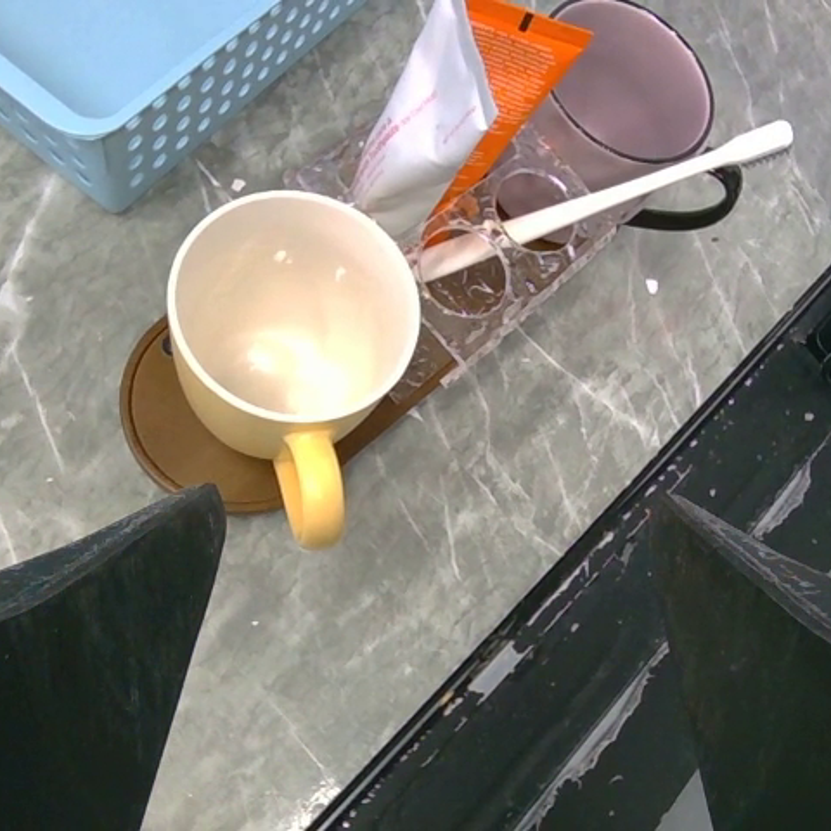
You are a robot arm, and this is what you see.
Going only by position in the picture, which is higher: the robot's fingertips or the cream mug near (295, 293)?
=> the cream mug near (295, 293)
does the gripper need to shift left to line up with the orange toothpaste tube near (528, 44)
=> no
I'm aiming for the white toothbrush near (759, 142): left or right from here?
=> right
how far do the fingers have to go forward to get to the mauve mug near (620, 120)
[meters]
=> about 0.290 meters
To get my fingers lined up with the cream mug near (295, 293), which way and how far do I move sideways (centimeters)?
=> left by 6.4 centimeters
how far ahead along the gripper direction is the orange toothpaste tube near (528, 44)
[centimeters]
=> about 17.2 centimeters
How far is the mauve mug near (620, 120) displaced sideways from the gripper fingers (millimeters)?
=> right by 86 millimeters
